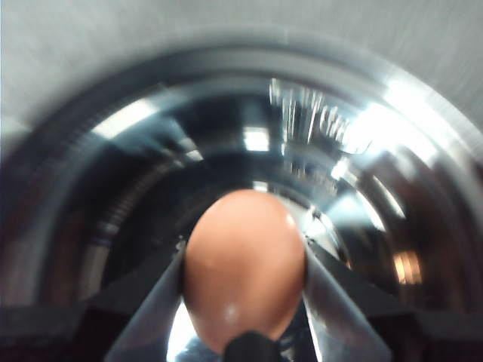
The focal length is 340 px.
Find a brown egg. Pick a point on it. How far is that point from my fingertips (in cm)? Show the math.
Where the fingertips would meet: at (247, 245), depth ≈ 13.4 cm
Brown egg: at (245, 259), depth ≈ 10.5 cm
Ahead = object depth - fingertip depth = 10.5 - 13.4 = -2.9 cm
Right of the fingertips ≈ 0.0 cm
Down from the fingertips ≈ -0.1 cm
Distance = sqrt(ahead^2 + right^2 + down^2) = sqrt((-2.9)^2 + 0.0^2 + (-0.1)^2) = 2.9 cm
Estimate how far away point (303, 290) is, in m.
0.124
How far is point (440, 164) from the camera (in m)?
0.150
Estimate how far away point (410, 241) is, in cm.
18.2
